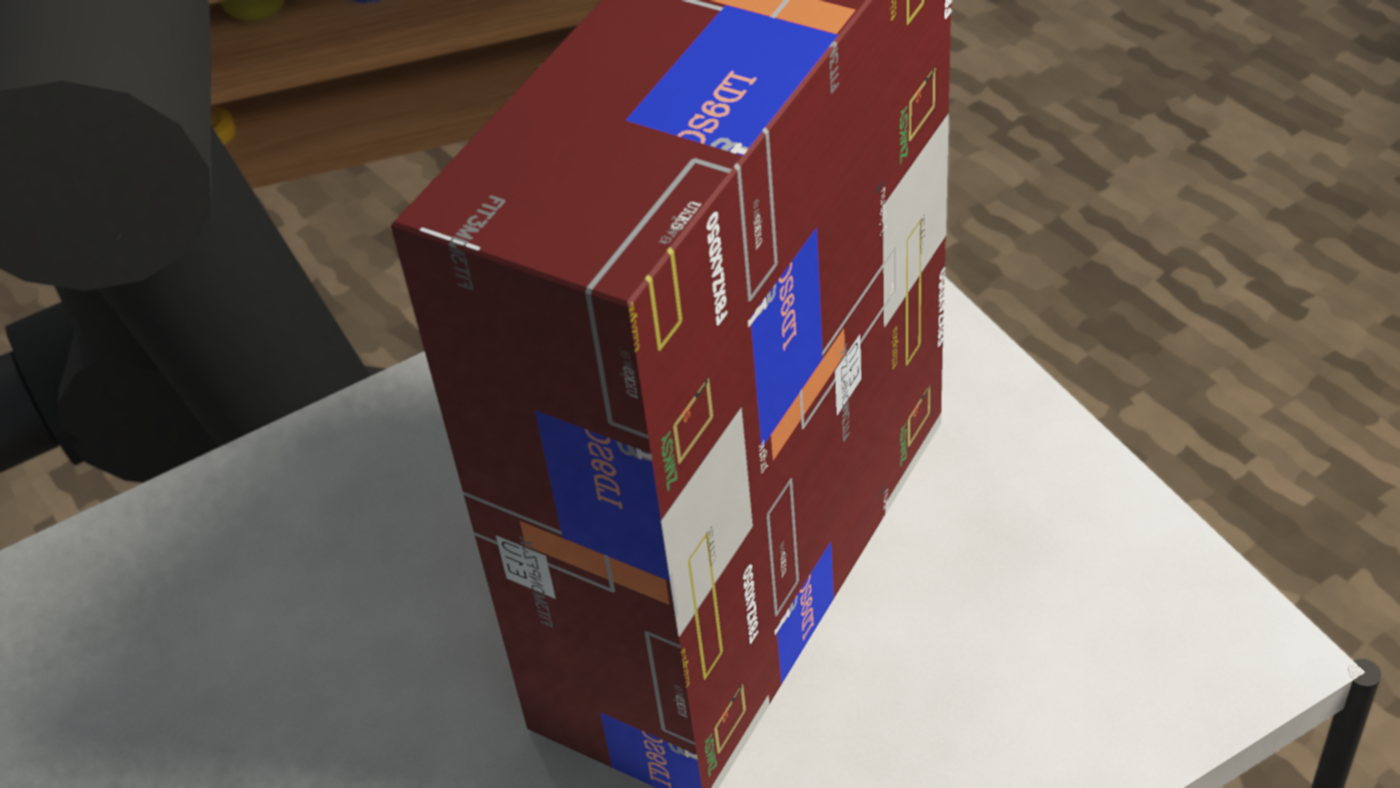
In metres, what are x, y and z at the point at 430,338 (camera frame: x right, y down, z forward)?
(-0.061, -0.012, 0.420)

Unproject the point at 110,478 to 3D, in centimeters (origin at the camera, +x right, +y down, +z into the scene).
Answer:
(-62.3, 8.9, 197.3)

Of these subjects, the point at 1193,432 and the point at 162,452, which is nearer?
the point at 162,452

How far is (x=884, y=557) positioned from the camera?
0.57 m

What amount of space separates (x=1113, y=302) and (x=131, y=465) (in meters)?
1.30

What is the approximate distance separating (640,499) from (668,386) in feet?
0.11

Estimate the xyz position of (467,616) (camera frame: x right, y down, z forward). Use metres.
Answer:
(-0.071, 0.068, 0.572)

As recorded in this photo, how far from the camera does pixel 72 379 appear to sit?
3.007ft

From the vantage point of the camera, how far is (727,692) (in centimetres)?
50.4

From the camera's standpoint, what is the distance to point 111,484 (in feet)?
6.45

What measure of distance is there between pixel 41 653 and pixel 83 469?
1.48 m

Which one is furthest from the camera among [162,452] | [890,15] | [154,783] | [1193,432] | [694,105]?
[1193,432]

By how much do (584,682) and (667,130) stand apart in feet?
0.54

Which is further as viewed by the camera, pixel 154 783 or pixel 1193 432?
pixel 1193 432

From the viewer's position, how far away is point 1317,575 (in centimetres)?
176.6

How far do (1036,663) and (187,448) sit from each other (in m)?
0.56

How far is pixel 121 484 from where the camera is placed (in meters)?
1.97

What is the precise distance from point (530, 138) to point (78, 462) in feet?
2.08

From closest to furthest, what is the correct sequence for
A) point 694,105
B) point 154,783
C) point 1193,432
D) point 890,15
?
1. point 694,105
2. point 890,15
3. point 154,783
4. point 1193,432

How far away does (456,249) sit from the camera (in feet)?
1.28

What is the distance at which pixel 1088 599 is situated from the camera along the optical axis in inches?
21.96

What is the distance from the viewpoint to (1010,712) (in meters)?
0.53

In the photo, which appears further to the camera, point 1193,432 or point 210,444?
point 1193,432
